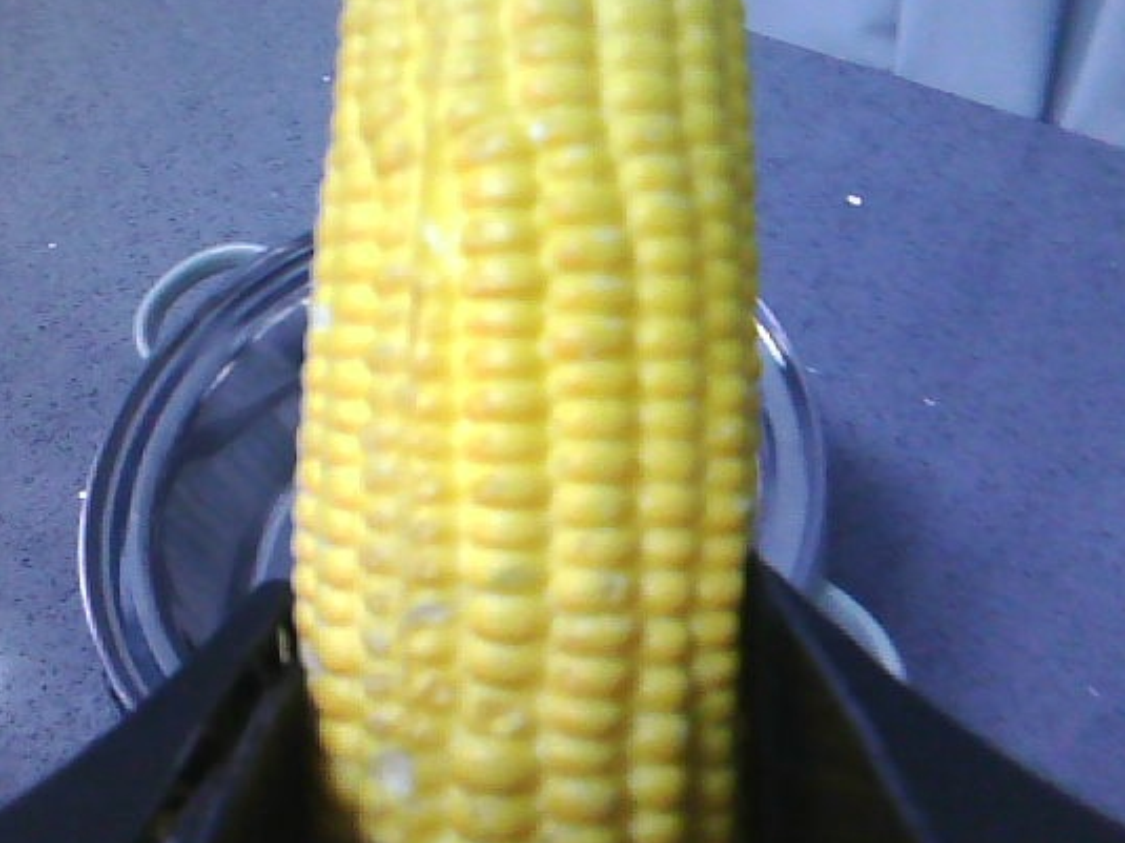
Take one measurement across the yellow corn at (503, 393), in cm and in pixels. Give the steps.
Physical size ~ 4.6 cm
Edge pixels: (303, 393), (758, 393)
Size in the image = 758 - 303 = 455 px
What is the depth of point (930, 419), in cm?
47.0
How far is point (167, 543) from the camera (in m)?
0.349
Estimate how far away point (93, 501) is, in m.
0.344
